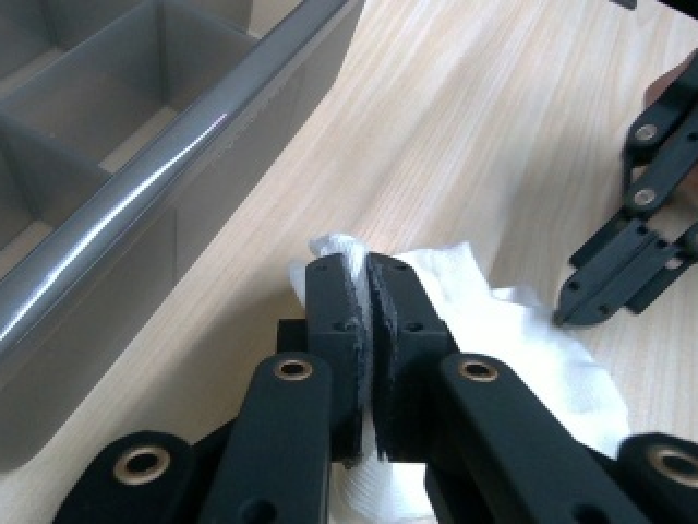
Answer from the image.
Need depth of the point at (354, 350) from the camera.
0.080 m

Is the point at (522, 162) less than 0.11 m from the camera?
no

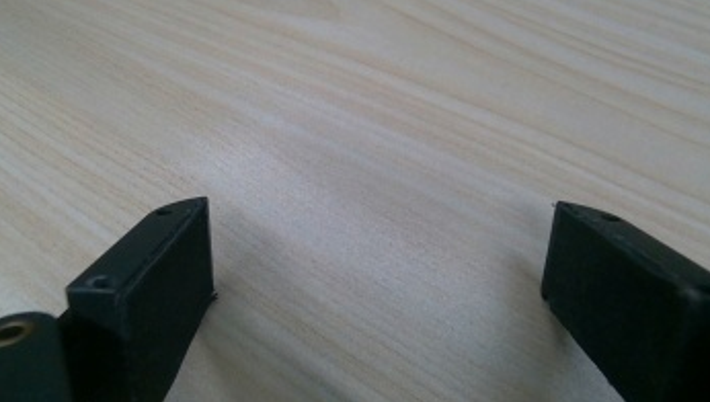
Need depth of the point at (390, 202) from the camera.
0.117 m

Is the point at (540, 31) less than 0.3 m from the camera?
yes

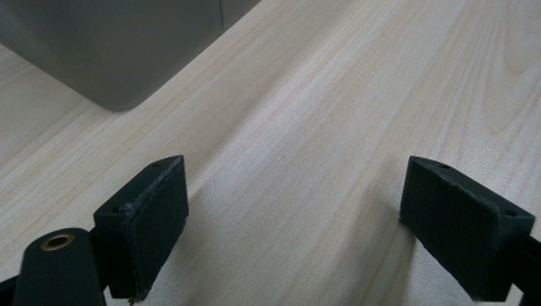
Need depth of the point at (314, 188) from the camera.
0.109 m

Is the point at (289, 32) less than 0.091 m from the camera?
no

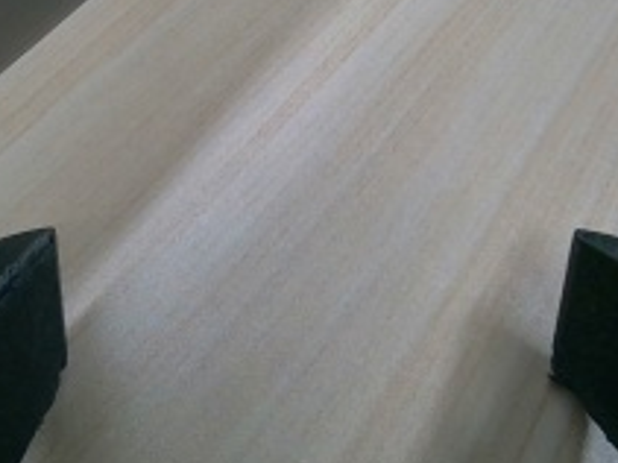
Need depth of the point at (42, 279) from the camera.
0.080 m

Is the point at (455, 95) less than 0.3 m from the camera?
yes

